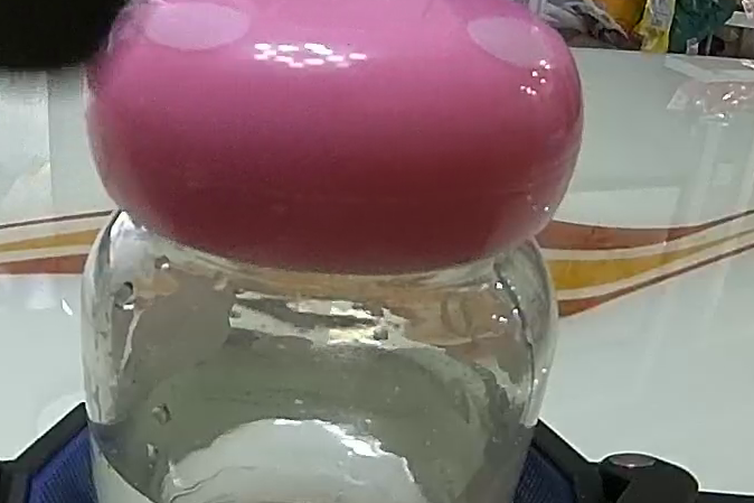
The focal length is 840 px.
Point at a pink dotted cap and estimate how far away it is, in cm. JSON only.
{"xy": [303, 117], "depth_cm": 6.9}
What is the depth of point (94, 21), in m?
0.064
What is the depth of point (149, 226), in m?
0.082
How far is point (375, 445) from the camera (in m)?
0.089
